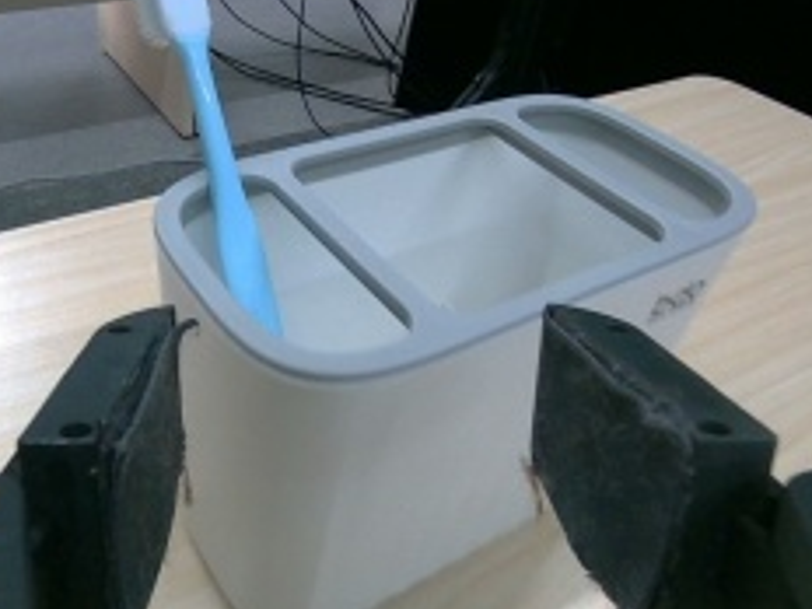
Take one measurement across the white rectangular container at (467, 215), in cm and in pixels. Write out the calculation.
True size ≈ 12.5 cm
Opposite edges: (415, 119), (510, 528)
Apparent size = sqrt((510 - 415)^2 + (528 - 119)^2) = 420 px
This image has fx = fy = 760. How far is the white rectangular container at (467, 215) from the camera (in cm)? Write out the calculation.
Distance from the camera = focal length * true size / apparent size = 760 * 12.5 / 420 = 22.6 cm
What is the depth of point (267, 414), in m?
0.146
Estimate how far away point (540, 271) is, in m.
0.240
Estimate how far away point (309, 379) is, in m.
0.137
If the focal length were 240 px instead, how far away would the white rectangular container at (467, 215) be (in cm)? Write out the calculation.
Distance from the camera = focal length * true size / apparent size = 240 * 12.5 / 420 = 7.1 cm
